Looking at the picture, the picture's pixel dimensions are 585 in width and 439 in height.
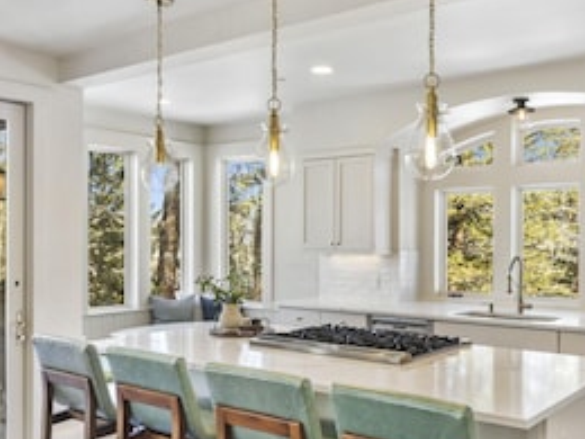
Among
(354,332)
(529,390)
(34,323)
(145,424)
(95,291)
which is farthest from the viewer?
(95,291)

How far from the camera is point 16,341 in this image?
4.46 meters

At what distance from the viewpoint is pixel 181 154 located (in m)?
6.99

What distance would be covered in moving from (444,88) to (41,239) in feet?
9.96

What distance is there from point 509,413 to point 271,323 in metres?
4.00

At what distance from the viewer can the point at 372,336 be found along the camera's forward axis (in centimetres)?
316

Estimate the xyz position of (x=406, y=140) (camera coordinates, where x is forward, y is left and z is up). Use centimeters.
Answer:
(553, -93, 62)

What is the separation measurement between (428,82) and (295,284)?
3.82 m

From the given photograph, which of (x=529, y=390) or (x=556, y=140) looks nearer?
(x=529, y=390)

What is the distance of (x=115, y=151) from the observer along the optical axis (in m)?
6.50

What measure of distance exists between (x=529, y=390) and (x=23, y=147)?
141 inches

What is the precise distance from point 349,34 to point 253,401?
2477mm

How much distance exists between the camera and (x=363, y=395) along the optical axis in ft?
6.59

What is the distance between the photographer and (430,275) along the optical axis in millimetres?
5697

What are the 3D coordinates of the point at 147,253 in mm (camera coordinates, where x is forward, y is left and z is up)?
(6638, 1385, -340)

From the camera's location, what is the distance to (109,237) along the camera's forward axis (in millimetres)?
6513

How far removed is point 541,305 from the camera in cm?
505

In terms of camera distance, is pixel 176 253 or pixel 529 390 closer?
pixel 529 390

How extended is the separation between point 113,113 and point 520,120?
3.51 m

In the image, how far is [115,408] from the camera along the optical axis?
2.97 meters

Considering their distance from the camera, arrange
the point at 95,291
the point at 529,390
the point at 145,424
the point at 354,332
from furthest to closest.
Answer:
the point at 95,291
the point at 354,332
the point at 145,424
the point at 529,390

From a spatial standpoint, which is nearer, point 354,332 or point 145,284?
point 354,332

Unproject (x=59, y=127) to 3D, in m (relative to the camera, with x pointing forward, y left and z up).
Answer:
(4.69, 1.55, 0.60)
